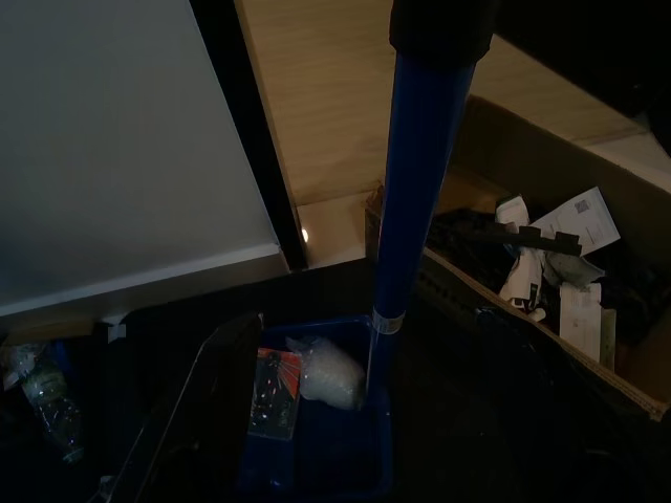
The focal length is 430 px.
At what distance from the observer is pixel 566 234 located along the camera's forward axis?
58.7cm

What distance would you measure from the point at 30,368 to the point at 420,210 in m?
0.727

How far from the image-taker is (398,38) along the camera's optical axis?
9.0cm

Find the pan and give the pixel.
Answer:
(346,452)

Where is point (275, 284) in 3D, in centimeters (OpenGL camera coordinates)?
(-9.9, -6.0, -71.6)

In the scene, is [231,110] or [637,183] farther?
[637,183]

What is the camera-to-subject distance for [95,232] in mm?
538

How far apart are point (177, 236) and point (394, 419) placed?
1.295ft

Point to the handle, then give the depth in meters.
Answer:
[414,178], 0.123 meters

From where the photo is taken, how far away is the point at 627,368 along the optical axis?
1.896ft

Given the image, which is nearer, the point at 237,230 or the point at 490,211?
the point at 237,230

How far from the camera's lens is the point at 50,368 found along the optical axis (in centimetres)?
63.2

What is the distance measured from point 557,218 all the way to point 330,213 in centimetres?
37.1

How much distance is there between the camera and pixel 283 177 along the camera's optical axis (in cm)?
51.6

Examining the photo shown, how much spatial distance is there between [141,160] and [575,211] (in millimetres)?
591

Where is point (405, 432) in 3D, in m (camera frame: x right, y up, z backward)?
(0.098, -0.254, -0.592)

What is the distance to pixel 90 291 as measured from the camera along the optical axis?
2.113 ft

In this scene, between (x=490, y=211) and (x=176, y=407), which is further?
(x=490, y=211)

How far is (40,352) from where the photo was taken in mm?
666
